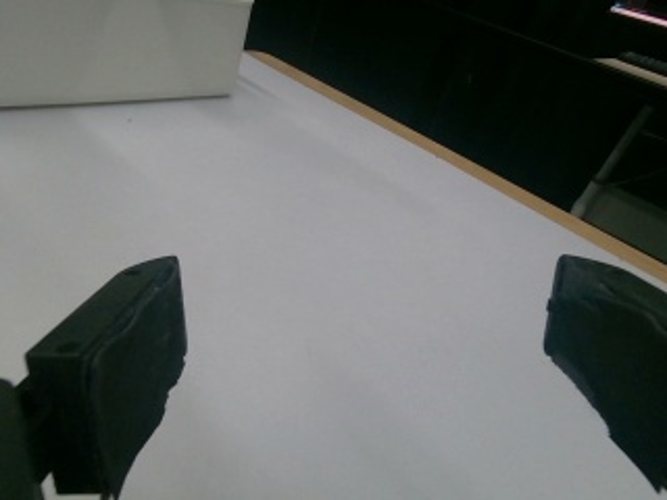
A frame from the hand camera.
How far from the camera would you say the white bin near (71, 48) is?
337mm
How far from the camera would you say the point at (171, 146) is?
355mm
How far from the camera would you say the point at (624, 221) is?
1555mm
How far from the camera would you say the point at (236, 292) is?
242mm
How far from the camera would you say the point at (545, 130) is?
1601mm
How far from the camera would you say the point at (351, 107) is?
610mm
